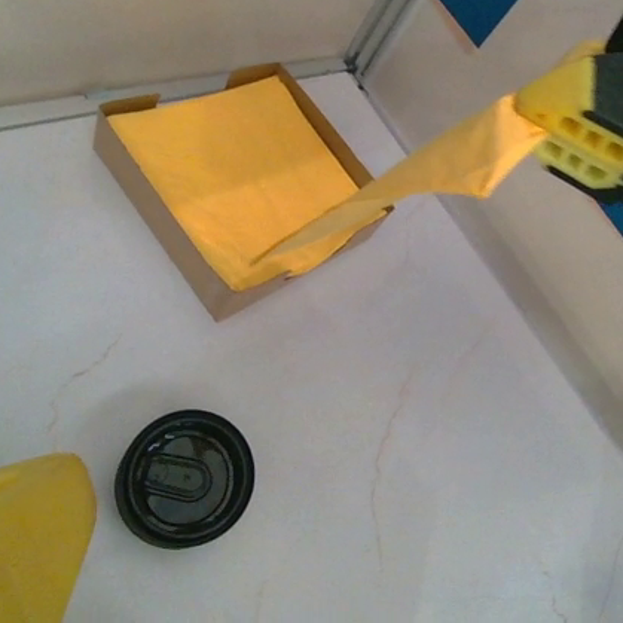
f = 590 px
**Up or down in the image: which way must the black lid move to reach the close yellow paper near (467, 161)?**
up

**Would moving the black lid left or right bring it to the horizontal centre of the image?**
right

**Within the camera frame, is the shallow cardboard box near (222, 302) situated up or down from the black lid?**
up

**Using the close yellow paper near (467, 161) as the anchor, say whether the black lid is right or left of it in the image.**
left

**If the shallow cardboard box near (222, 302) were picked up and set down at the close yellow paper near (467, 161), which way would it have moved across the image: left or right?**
right

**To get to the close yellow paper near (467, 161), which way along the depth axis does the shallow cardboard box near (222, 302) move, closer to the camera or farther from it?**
closer

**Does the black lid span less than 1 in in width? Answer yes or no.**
No

